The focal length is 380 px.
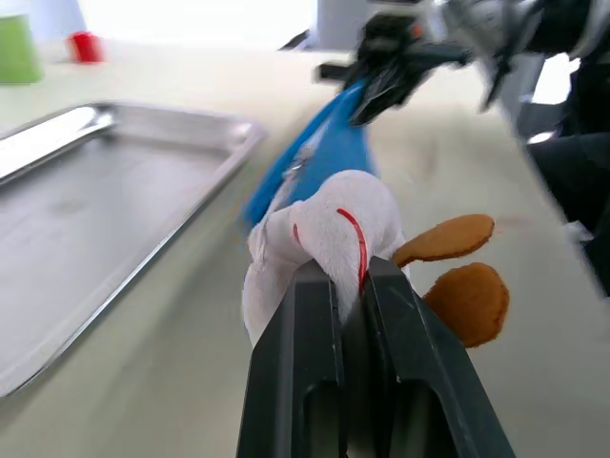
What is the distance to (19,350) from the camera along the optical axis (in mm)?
184

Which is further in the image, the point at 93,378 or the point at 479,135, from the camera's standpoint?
the point at 479,135

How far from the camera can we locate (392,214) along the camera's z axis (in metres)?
0.101

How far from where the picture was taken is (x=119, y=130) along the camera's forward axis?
39.2 centimetres

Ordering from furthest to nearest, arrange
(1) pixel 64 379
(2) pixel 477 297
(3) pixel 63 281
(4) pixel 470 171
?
(4) pixel 470 171 > (3) pixel 63 281 > (1) pixel 64 379 > (2) pixel 477 297

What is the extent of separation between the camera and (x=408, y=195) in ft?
0.961

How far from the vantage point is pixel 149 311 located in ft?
0.660

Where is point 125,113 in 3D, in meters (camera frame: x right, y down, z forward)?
(-0.184, -0.117, 0.382)

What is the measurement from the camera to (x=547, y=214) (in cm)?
27.1

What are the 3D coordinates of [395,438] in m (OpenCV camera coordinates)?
(0.015, 0.034, 0.061)

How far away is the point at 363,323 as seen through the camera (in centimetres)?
7.4

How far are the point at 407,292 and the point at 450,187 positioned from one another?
0.828 ft

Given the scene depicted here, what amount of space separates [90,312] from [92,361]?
2.5 centimetres

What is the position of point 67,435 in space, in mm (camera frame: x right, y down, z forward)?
(-97, 84, 151)

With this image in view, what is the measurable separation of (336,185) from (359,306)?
0.121ft

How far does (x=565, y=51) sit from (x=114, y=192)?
1.317ft

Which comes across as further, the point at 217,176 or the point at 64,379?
the point at 217,176

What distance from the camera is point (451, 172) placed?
322 millimetres

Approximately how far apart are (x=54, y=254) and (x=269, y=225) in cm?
20.7

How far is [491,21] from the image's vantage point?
0.299m

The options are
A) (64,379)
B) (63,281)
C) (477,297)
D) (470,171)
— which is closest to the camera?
(477,297)

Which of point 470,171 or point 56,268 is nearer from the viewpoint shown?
point 56,268

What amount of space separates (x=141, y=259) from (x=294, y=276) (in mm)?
167
